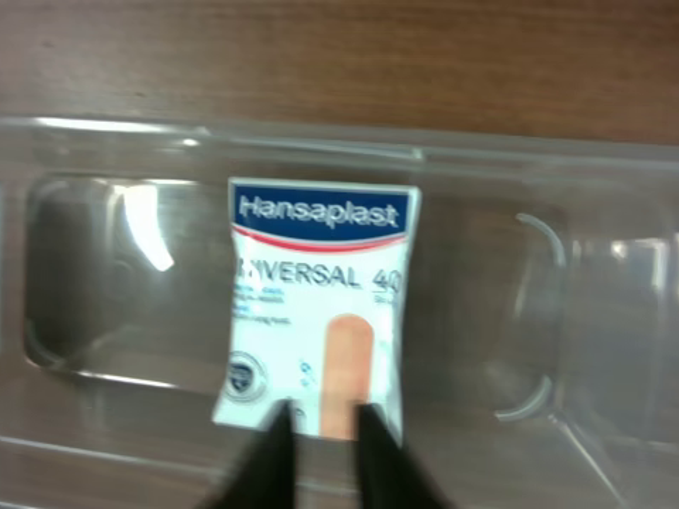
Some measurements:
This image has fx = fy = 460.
Say whether the plaster box located at (x=318, y=306) sits closer to the lens than the spot at pixel (x=608, y=262) does. Reply YES or NO.
YES

How far does the camera sit from the spot at pixel (x=409, y=439)?
9.2 in

Guess how far the spot at pixel (x=197, y=482) is from the lens.
9.8 in

